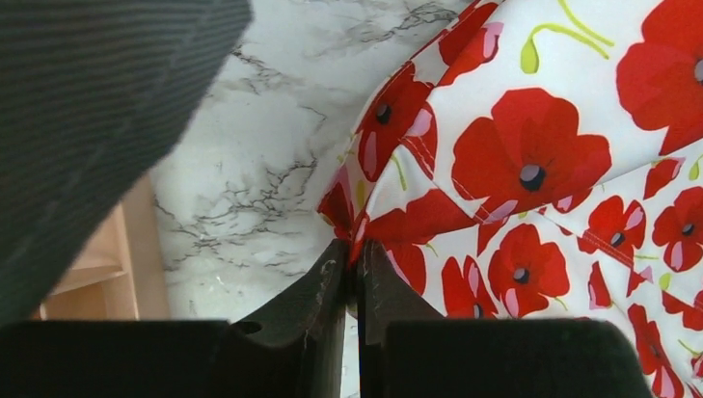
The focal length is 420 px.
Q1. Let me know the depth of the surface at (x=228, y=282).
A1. The surface at (x=228, y=282) sits about 0.259 meters away.

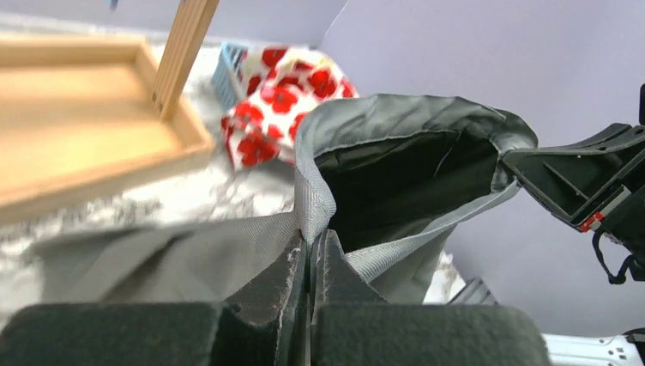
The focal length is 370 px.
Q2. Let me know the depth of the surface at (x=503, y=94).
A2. The surface at (x=503, y=94) sits about 0.762 meters away.

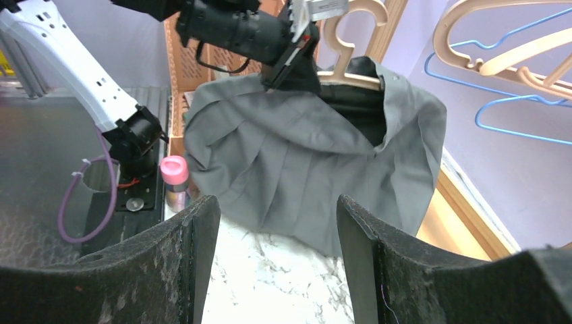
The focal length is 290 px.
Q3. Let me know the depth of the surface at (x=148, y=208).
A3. The surface at (x=148, y=208) sits about 0.549 meters away.

